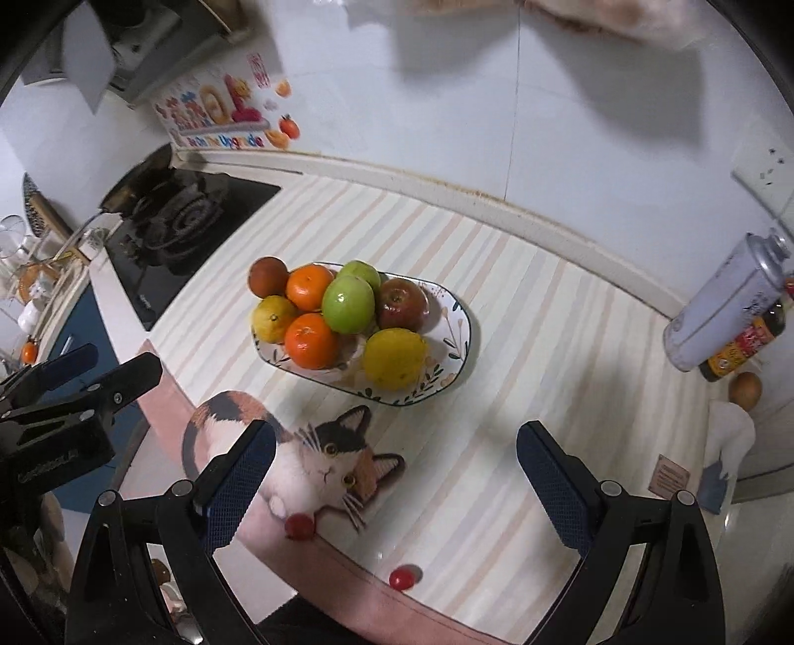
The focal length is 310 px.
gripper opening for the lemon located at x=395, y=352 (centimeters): 6
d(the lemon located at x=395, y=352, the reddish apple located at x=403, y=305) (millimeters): 56
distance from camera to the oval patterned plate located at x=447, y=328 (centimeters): 35
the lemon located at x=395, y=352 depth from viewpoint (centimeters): 29
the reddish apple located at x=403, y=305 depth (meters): 0.32
